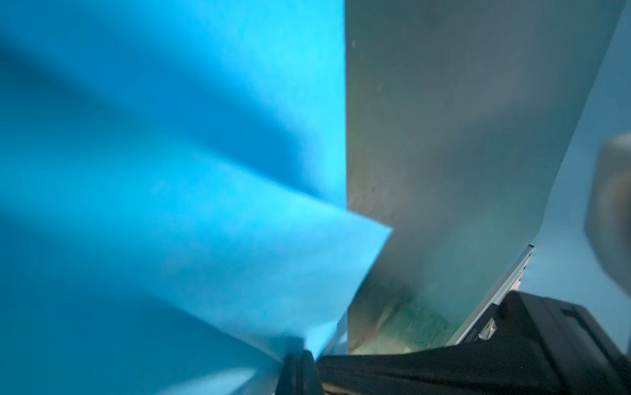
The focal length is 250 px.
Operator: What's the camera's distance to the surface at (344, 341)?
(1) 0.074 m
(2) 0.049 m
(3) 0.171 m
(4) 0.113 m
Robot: 4
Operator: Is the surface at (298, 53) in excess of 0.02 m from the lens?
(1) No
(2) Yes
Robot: 2
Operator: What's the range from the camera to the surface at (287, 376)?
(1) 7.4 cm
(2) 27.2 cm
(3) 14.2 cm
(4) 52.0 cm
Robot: 1
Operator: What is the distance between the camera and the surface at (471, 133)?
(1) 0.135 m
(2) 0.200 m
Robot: 1
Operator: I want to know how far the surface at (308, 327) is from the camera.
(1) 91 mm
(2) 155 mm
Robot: 1
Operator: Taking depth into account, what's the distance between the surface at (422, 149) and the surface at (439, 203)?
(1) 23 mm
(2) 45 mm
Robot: 2
